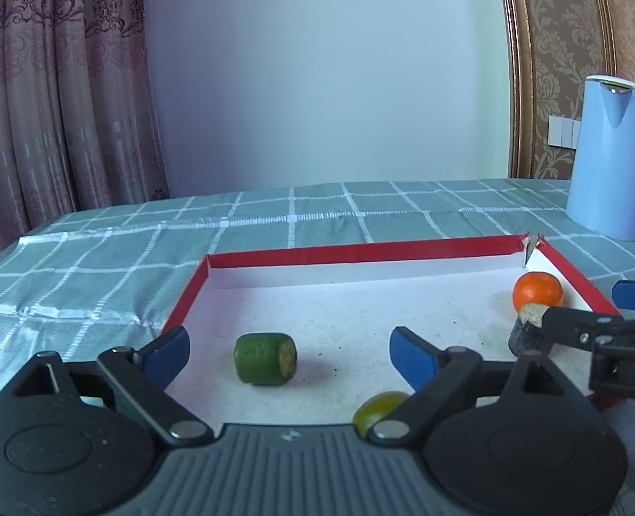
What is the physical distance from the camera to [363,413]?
150mm

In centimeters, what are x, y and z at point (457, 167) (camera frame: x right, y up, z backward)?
(45.0, 28.3, -101.3)

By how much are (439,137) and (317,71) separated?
1.416 ft

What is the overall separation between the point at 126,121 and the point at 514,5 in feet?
4.265

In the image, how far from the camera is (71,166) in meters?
0.791

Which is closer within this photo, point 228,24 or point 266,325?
point 266,325

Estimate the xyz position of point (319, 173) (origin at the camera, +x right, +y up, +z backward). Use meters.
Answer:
(0.008, 0.278, -1.118)

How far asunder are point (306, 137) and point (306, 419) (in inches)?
39.93

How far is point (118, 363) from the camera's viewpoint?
0.082 m

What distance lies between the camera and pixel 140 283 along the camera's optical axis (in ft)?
1.043

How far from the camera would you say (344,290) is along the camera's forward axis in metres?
0.294

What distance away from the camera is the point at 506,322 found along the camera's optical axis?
0.241m

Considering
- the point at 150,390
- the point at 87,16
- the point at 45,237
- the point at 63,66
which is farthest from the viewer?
the point at 87,16

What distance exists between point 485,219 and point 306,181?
78.5 cm

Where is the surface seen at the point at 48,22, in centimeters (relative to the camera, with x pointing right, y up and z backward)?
(-73.1, 65.6, -56.3)

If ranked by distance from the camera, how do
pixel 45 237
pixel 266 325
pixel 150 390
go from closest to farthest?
pixel 150 390 < pixel 266 325 < pixel 45 237

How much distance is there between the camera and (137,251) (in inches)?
15.21

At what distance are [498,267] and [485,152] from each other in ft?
2.709

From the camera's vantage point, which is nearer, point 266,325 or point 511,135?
point 266,325

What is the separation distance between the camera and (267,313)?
10.55 inches

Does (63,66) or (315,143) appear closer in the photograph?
(63,66)

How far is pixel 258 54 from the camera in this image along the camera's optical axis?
97.2cm

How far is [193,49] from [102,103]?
365 mm
